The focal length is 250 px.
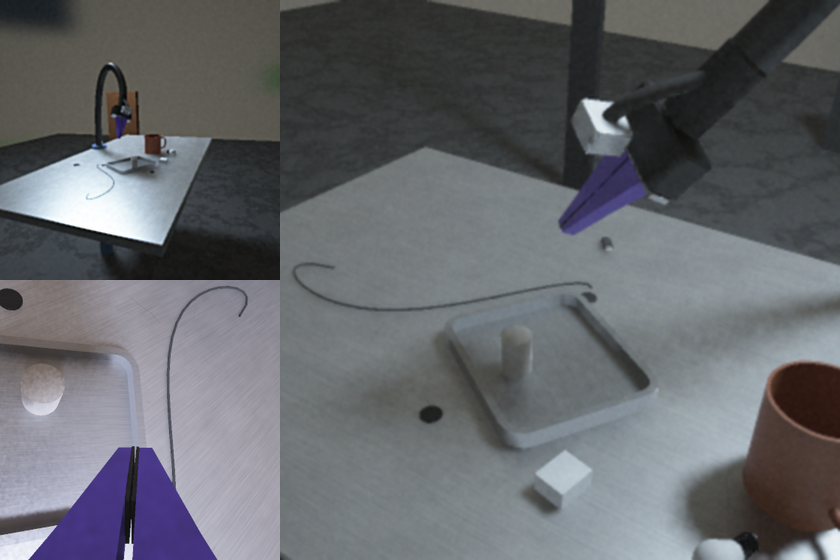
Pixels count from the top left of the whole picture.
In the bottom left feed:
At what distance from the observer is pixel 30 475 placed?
21.1 cm

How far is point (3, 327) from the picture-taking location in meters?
0.227

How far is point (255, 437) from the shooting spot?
1.060 feet

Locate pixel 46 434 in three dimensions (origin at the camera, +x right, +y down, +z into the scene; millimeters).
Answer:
(-82, 12, 222)

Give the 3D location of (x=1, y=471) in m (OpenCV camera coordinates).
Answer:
(-0.110, 0.040, 0.203)

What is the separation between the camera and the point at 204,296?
0.336 m

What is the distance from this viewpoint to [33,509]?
207 mm

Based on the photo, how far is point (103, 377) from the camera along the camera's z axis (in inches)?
9.94

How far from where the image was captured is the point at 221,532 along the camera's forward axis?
0.276m

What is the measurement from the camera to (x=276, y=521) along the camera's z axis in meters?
0.309

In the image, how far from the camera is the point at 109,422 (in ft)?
0.808
